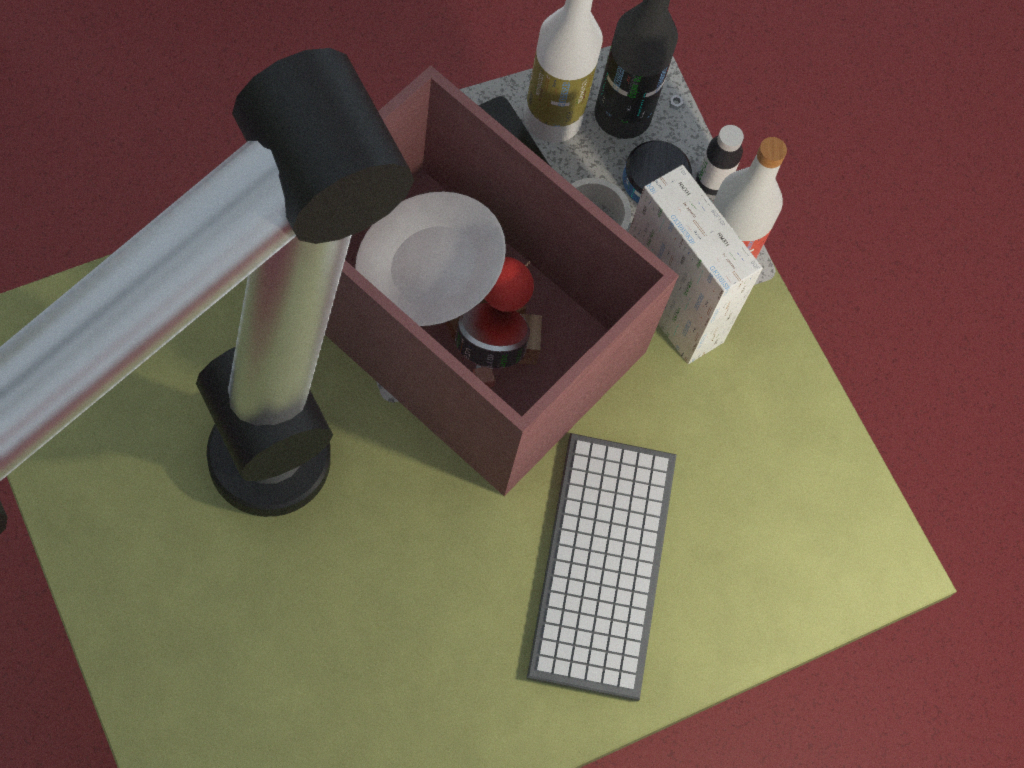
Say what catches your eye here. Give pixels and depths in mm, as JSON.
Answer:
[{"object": "box", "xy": [696, 261], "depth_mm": 1954}, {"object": "keyboard", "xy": [602, 568], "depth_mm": 2007}]

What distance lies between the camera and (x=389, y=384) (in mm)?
2054

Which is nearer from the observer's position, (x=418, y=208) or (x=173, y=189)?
(x=418, y=208)

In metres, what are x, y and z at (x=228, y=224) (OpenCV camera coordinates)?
(-0.226, -0.127, 1.381)

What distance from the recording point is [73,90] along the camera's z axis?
2.938 metres

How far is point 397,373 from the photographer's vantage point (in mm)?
2003

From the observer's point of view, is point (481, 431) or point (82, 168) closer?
point (481, 431)

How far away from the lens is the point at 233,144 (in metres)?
2.928

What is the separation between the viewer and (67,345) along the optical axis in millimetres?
1382

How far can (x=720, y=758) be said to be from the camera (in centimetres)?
261.6

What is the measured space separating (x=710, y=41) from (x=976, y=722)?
126.5cm

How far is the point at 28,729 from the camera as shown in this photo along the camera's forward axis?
253.6 centimetres

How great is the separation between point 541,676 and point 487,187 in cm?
58.8

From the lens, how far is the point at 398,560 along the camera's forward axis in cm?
200.2

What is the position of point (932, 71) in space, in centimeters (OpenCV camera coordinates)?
(75.8, -56.3, 311.7)

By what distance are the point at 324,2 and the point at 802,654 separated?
1.584 meters

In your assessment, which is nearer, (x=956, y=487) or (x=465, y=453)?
(x=465, y=453)

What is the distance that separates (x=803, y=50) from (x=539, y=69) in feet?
3.733
